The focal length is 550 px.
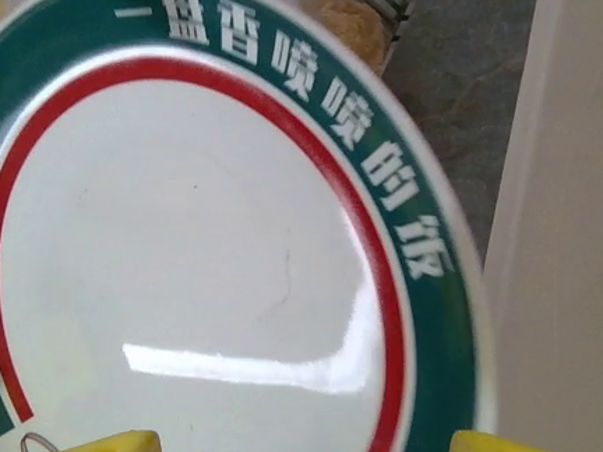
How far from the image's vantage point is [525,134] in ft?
0.844

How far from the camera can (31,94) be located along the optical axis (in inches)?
6.09

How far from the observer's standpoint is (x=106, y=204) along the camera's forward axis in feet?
0.527

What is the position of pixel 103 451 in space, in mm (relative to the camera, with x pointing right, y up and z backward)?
(-30, -34, -80)

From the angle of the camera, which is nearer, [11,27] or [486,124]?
[11,27]

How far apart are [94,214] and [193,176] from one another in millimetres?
40

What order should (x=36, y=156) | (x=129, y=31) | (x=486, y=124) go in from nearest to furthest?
(x=129, y=31), (x=36, y=156), (x=486, y=124)

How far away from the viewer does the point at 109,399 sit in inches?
6.59

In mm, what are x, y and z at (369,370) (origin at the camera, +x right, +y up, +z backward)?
(15, -32, -120)

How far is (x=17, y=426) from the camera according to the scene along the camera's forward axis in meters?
0.179

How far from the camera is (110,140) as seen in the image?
6.00 inches

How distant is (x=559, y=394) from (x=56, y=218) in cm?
22.7

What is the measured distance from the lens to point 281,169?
12.8 centimetres

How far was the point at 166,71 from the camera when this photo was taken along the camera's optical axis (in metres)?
0.137

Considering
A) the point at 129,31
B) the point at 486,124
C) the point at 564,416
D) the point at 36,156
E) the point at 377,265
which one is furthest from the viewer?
the point at 486,124

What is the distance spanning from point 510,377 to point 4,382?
197mm

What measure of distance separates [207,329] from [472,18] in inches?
21.68

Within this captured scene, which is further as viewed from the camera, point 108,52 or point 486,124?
point 486,124

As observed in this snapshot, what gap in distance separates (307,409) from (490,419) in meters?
0.048

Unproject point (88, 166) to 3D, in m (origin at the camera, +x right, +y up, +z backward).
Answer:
(-0.061, 0.017, -0.158)

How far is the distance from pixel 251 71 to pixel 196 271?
2.25 inches

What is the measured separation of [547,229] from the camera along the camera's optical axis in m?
0.256

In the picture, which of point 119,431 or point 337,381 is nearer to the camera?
point 337,381
